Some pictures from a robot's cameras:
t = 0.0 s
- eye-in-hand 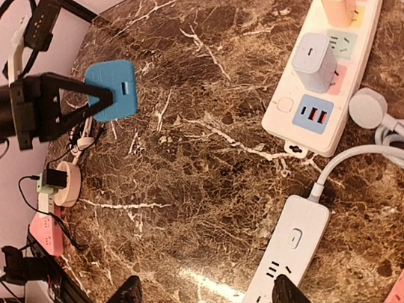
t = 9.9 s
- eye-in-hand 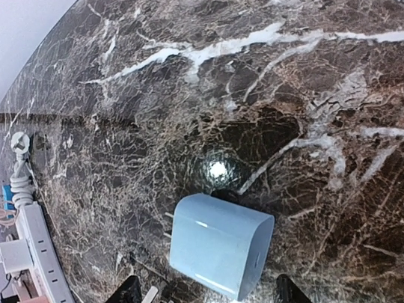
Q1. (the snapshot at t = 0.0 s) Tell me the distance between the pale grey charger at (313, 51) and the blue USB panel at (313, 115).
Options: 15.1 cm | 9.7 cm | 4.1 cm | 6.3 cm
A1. 6.3 cm

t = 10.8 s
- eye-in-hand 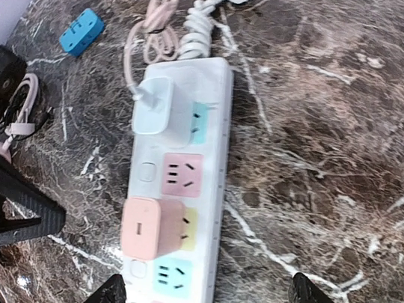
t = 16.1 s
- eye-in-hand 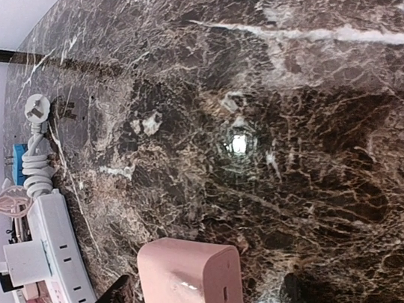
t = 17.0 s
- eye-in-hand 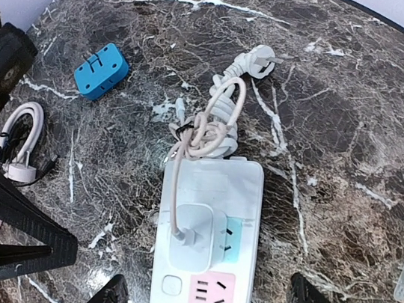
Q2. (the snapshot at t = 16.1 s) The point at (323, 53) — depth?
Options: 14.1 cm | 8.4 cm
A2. 8.4 cm

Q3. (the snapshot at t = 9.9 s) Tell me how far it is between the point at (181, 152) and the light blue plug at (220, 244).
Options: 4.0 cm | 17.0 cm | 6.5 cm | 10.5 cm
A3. 6.5 cm

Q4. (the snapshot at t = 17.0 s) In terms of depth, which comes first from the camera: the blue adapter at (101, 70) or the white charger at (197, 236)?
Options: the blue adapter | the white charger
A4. the white charger

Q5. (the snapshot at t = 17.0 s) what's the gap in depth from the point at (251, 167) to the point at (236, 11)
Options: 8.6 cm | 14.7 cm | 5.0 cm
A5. 8.6 cm

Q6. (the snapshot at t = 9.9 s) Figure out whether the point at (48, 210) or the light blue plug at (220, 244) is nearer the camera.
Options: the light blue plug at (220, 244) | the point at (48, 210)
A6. the light blue plug at (220, 244)

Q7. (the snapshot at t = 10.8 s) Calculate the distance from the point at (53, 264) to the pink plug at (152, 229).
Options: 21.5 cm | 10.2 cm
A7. 21.5 cm

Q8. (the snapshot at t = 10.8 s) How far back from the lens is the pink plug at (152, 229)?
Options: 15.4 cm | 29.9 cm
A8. 15.4 cm

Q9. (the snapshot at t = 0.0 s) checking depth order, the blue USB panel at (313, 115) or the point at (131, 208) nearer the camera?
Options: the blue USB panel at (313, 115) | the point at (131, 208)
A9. the blue USB panel at (313, 115)

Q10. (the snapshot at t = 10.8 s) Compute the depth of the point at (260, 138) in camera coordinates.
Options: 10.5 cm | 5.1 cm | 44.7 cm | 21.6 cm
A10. 21.6 cm

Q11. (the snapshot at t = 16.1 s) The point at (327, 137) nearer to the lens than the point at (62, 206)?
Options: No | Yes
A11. Yes

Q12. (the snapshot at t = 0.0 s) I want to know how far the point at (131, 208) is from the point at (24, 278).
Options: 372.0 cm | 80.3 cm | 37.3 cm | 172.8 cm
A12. 37.3 cm

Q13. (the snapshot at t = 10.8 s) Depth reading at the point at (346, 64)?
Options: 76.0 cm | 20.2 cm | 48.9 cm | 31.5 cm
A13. 20.2 cm

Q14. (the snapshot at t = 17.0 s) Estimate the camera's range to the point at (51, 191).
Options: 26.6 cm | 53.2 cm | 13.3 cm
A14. 26.6 cm

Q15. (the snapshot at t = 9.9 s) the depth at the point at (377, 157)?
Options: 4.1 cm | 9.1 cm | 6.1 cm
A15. 9.1 cm

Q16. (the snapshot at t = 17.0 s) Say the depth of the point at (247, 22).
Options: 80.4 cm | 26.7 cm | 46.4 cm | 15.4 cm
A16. 26.7 cm

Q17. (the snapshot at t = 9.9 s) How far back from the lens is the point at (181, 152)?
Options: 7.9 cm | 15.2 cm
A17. 15.2 cm

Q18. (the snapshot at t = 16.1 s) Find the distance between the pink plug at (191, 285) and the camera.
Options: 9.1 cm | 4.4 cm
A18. 9.1 cm

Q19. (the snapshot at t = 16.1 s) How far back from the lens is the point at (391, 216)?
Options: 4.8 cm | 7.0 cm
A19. 7.0 cm

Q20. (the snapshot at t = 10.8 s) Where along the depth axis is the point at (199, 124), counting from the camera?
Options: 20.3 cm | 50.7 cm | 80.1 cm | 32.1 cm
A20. 20.3 cm

